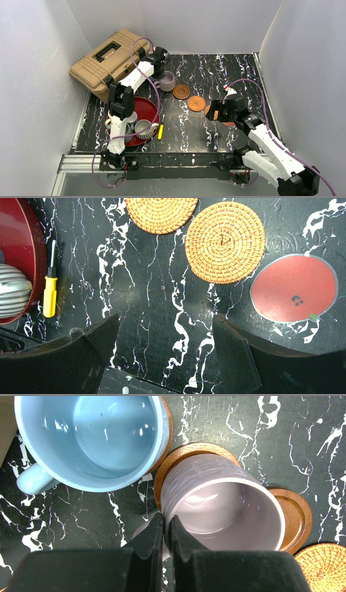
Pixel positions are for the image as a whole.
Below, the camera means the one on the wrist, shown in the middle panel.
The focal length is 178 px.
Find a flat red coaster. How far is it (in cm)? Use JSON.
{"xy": [294, 288], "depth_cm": 20.5}
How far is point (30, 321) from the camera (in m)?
0.38
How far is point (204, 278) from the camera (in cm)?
23.4
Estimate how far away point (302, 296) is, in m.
0.20
